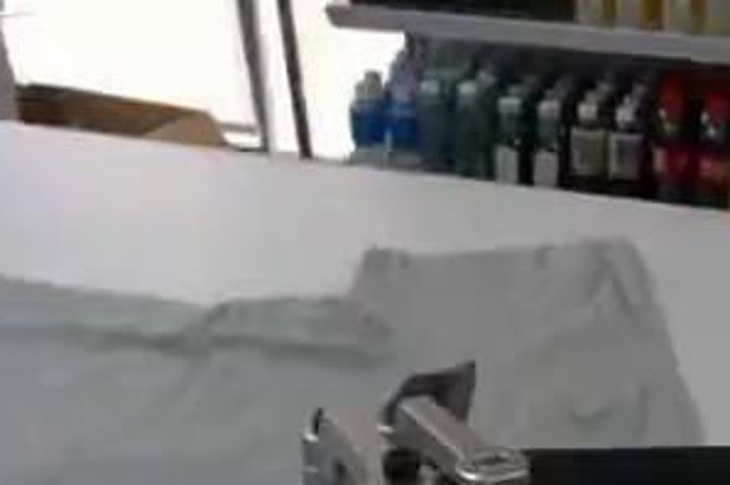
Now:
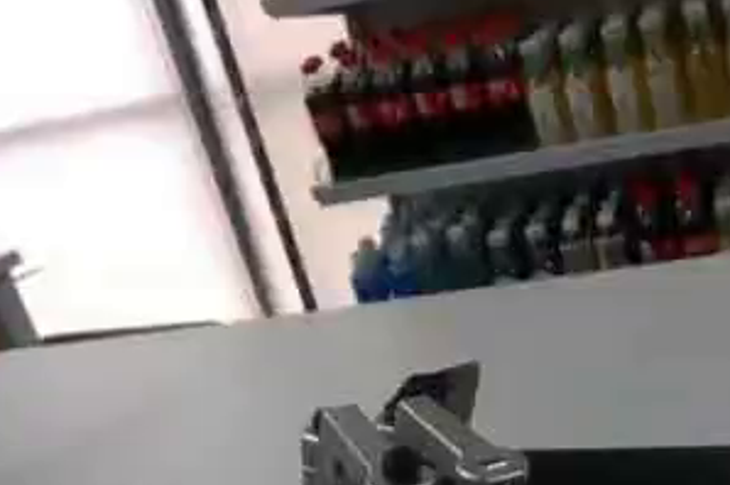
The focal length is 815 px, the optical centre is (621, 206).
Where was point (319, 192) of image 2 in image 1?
[333, 10]
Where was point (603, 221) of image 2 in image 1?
[622, 116]
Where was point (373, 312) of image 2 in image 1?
[369, 179]
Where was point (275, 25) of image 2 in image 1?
out of view
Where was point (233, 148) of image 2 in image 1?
out of view
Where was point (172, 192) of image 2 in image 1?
out of view
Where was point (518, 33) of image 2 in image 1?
out of view
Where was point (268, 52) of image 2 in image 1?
out of view
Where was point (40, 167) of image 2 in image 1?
out of view
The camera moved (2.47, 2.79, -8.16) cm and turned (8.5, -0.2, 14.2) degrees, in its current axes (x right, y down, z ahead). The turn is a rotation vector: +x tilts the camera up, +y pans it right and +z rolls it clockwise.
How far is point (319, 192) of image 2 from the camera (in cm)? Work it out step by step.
Same point in image 1: (333, 10)
Lens distortion: small
Corrected for the turn = (333, 10) rotated by (-8.5, 0.2, -14.2) degrees = (317, 207)
Parallax in y = 207 − 192 = 15 px
Pixels from centre = 207 − 206 = 1 px
Depth = (focal length × move down − pixels from centre × move ahead) / parallax = (815 × 2.79 − 1 × (-8.16)) / 15 = (2273.85 − (-8.16)) / 15 = 2282.01 / 15 = 152.1 cm
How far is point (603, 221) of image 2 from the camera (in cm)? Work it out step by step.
Same point in image 1: (622, 116)
Lens distortion: small
Corrected for the turn = (622, 116) rotated by (-8.5, 0.2, -14.2) degrees = (618, 238)
Parallax in y = 238 − 221 = 17 px
Pixels from centre = 238 − 206 = 32 px
Depth = (focal length × move down − pixels from centre × move ahead) / parallax = (815 × 2.79 − 32 × (-8.16)) / 17 = (2273.85 − (-261.12)) / 17 = 2534.97 / 17 = 149.1 cm
